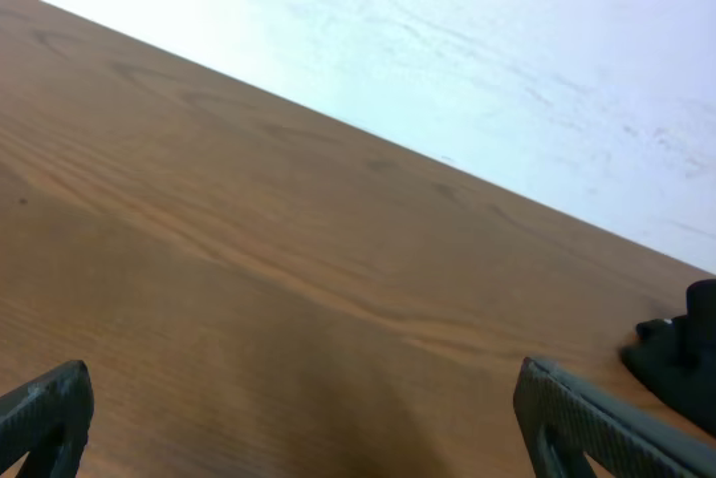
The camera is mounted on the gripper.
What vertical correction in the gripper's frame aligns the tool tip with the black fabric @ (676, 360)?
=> 18.0 cm down
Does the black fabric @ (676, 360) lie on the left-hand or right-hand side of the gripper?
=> right
